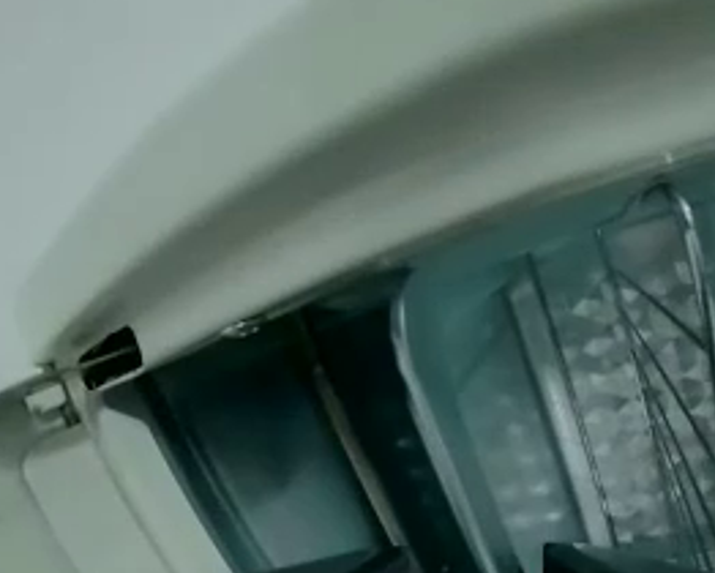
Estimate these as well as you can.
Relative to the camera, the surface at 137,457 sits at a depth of 8.6 centimeters.
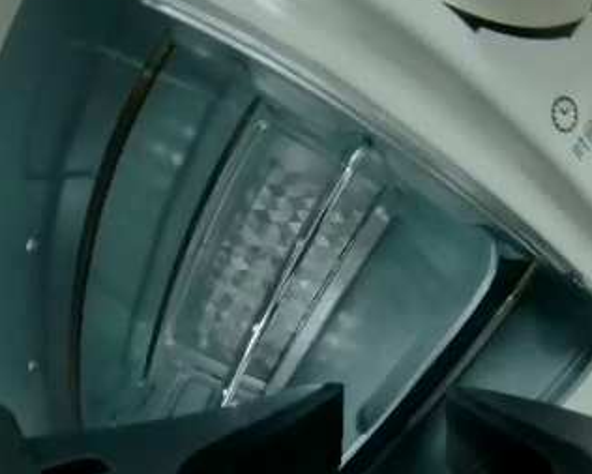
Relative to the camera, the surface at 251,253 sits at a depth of 31.4 centimeters.
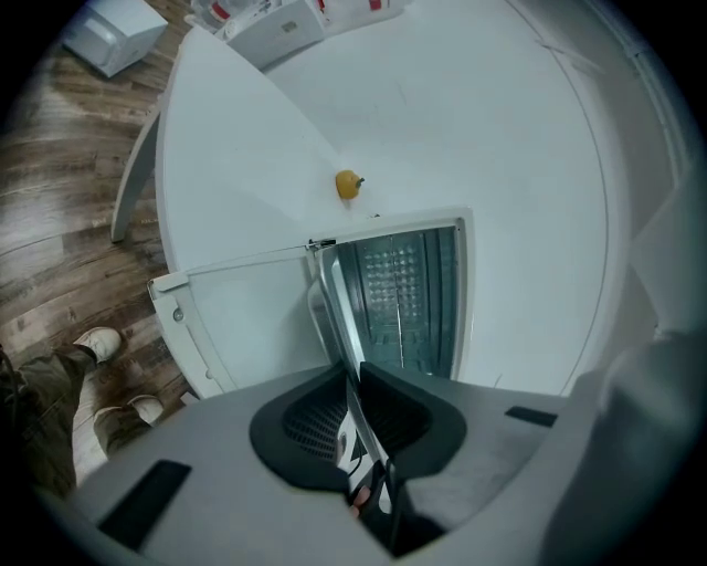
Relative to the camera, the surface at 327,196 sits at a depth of 40.7 centimeters.
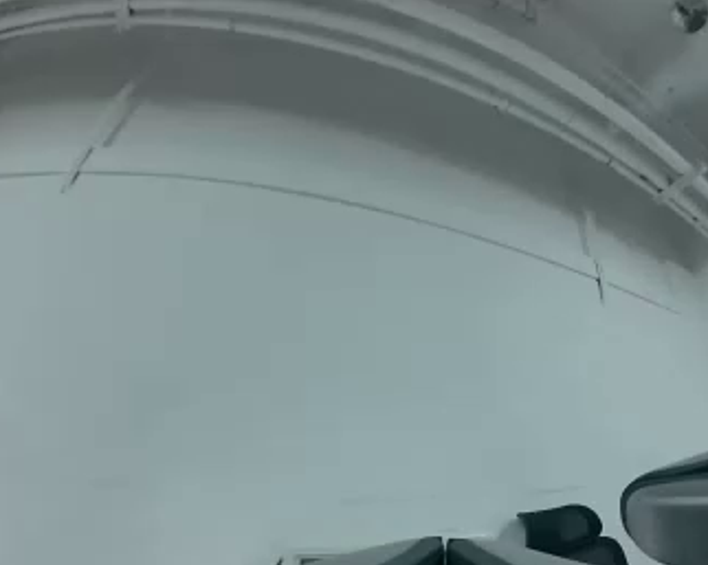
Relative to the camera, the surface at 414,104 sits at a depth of 190.8 centimeters.
